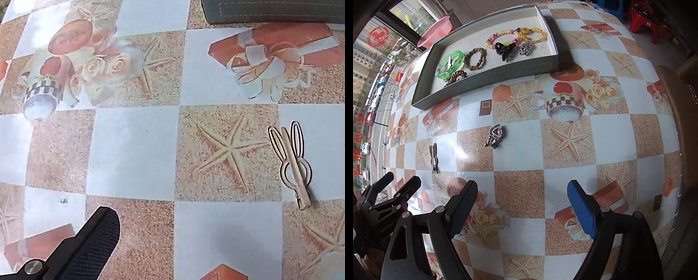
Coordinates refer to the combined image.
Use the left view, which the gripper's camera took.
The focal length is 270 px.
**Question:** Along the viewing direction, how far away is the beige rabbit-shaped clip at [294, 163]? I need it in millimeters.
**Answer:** Maybe 152 mm.

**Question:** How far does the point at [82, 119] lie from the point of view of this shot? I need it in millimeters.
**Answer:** Approximately 205 mm.

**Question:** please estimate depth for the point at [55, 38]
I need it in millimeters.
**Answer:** Its depth is about 241 mm.

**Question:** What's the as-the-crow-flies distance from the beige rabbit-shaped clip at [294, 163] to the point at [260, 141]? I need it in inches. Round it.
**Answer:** Roughly 1 in.

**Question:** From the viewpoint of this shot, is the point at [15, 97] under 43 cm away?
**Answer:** Yes.

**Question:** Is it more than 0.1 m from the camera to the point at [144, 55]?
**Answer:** Yes.

